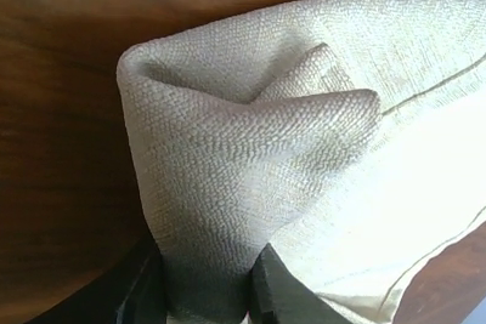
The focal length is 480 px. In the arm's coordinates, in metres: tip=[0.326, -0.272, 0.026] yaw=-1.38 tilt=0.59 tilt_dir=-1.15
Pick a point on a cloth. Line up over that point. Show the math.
Cloth: pixel (350, 130)
Going straight down, the gripper lands at: (187, 214)
Offset right in the image ≈ 0.026 m
Offset up in the image ≈ 0.048 m
Image right, in the arm's axes = (cos(yaw), sin(yaw)) = (cos(-1.38), sin(-1.38)) = (0.190, -0.982)
Image up, in the arm's axes = (-sin(yaw), cos(yaw)) = (0.982, 0.190)
Move = offset right · image right + offset up · image up = 0.026 · (0.190, -0.982) + 0.048 · (0.982, 0.190) = (0.052, -0.016) m
New position = tip + move = (0.326, -0.272) + (0.052, -0.016) = (0.378, -0.288) m
Distance to move = √(0.052² + (-0.016)²) = 0.054 m
Lined up already (within 0.02 m)? 0.054 ≥ 0.02, so no
